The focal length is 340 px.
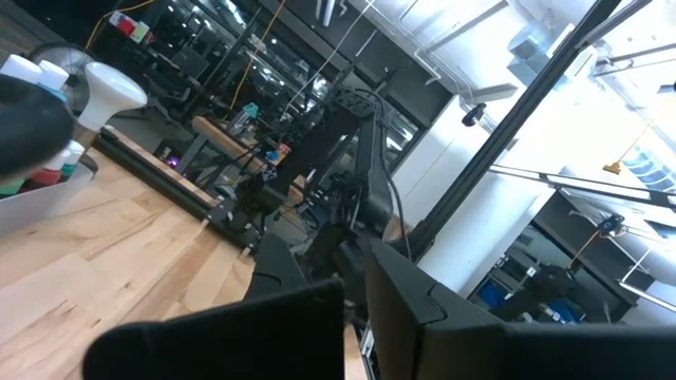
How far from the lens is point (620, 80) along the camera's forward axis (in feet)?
8.68

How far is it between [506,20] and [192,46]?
3.20m

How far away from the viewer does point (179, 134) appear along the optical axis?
3672 mm

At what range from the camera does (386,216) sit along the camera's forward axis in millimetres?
512

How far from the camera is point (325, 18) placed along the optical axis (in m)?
4.07

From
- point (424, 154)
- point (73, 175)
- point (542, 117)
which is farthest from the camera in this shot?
point (424, 154)

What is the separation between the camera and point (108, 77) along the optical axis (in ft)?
1.66

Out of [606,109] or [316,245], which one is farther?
[606,109]

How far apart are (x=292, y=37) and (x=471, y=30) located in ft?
6.60

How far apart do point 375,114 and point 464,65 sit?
3.88m

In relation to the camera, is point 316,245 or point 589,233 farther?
point 589,233

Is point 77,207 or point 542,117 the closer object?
point 77,207

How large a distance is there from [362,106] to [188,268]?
1.331ft

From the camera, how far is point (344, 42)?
4.22m

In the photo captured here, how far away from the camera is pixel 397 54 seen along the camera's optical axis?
4.31 metres

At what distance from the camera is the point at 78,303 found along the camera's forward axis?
1.160 ft

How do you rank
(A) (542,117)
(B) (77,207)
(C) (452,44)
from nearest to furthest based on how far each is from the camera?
(B) (77,207), (A) (542,117), (C) (452,44)

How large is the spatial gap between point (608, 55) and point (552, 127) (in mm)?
822

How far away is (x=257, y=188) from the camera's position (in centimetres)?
72.4

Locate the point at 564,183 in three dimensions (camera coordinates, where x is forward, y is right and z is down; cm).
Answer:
(337.7, 223.0, -10.4)

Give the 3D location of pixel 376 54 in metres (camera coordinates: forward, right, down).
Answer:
(4.287, 0.453, -1.750)

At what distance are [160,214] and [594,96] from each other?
11.407ft

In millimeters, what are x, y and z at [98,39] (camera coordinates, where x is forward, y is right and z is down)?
(3554, -2540, -1619)
